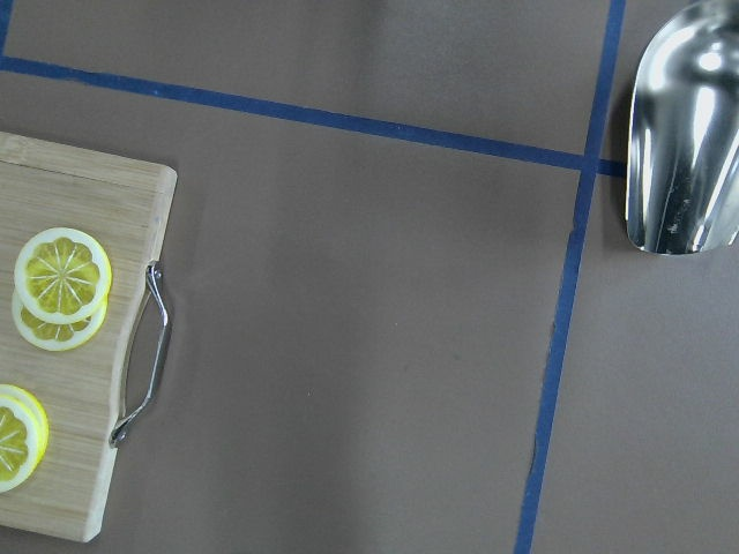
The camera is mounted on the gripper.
Tell me the distance from the viewpoint to the surface at x=441, y=130.
a) 35.6 cm
b) 59.9 cm
a)
Tell me the distance from the viewpoint to the surface at x=465, y=405.
a) 23.3 cm
b) 15.4 cm
c) 35.2 cm
c)
Tell me the distance from the viewpoint to the surface at x=184, y=336.
a) 35.4 cm
b) 49.8 cm
c) 25.2 cm
a)
Tell me the distance from the viewpoint to the surface at x=293, y=129.
a) 171.8 cm
b) 35.7 cm
c) 377.0 cm
d) 78.3 cm
b)
Tell me the distance from the viewpoint to the surface at x=256, y=248.
a) 104.9 cm
b) 61.0 cm
c) 180.3 cm
d) 35.5 cm
d)
Tell me the distance from the viewpoint to the surface at x=570, y=25.
a) 16.2 cm
b) 35.6 cm
b)
How much distance separates the camera from the surface at x=314, y=386?
a) 35.3 cm
b) 57.9 cm
a)
